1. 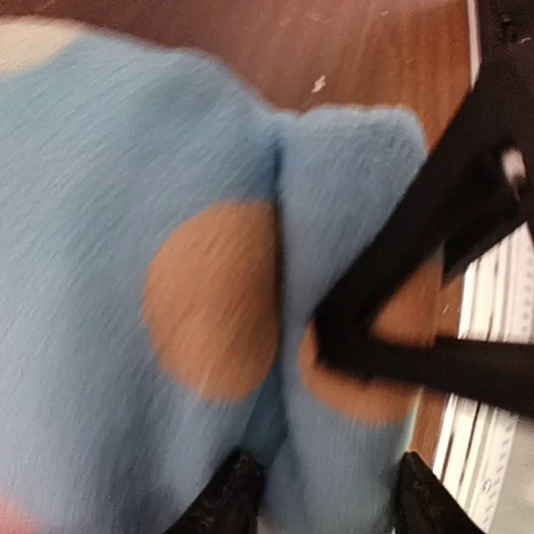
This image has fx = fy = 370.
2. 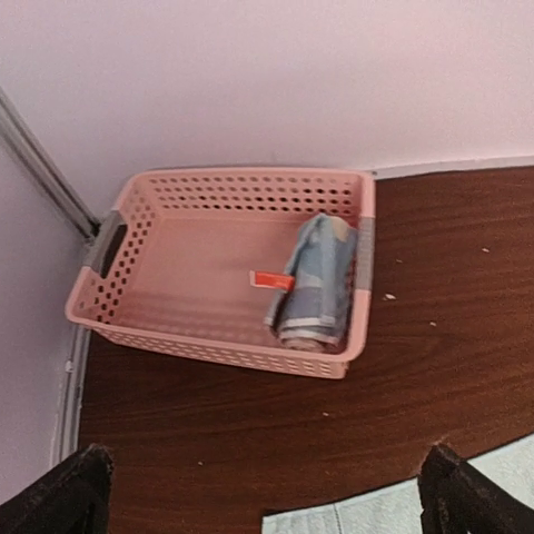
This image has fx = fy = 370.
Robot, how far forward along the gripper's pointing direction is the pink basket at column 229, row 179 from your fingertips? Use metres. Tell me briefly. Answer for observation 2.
0.369 m.
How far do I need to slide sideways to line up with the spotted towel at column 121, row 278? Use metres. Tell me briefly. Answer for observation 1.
About 0.045 m left, I think.
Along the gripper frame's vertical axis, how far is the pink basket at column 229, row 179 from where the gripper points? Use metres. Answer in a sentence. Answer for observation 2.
It's 0.017 m up.
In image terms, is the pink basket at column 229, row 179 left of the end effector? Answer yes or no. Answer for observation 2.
Yes
